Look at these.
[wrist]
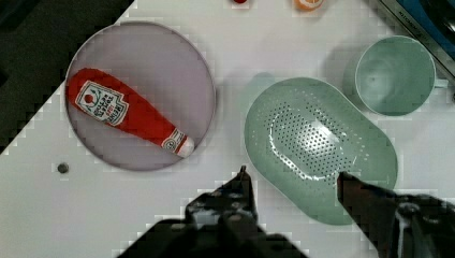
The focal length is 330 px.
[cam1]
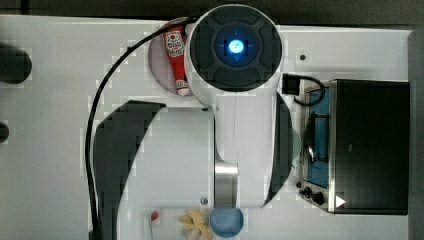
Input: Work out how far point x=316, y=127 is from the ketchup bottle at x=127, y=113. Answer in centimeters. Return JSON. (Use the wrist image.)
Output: {"result_cm": 30.3}
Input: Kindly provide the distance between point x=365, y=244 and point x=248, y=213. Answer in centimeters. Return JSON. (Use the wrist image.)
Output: {"result_cm": 53.5}
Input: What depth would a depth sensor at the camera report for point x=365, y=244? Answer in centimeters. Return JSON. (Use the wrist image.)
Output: {"result_cm": 57.1}
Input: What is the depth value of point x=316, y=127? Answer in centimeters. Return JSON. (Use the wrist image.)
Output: {"result_cm": 54.4}
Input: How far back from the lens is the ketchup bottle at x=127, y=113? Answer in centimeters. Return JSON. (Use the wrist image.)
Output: {"result_cm": 51.5}
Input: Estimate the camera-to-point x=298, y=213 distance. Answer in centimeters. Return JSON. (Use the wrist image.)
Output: {"result_cm": 56.9}
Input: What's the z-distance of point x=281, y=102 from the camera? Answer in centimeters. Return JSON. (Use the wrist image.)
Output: {"result_cm": 53.5}
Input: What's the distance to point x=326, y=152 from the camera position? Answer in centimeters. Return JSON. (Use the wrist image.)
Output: {"result_cm": 54.7}
